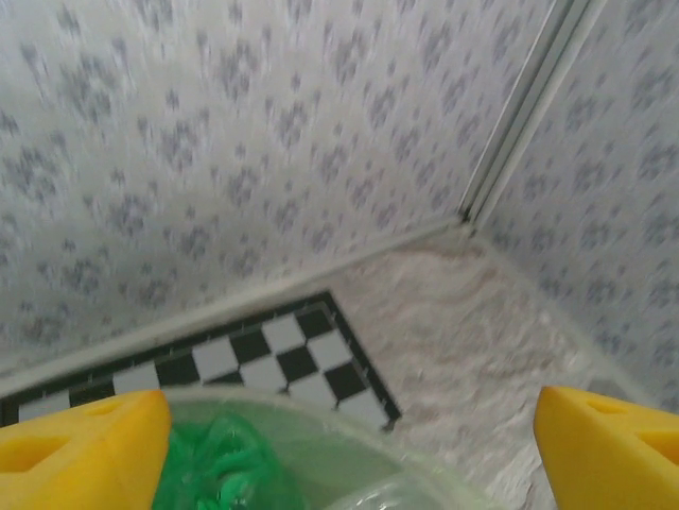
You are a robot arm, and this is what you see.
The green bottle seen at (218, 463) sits 16.0 centimeters from the camera.
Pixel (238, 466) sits 16.0 centimeters from the camera.
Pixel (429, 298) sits 60.2 centimeters from the camera.
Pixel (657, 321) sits 56.1 centimeters from the camera.
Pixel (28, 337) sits 44.1 centimeters from the camera.
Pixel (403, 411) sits 48.4 centimeters from the camera.
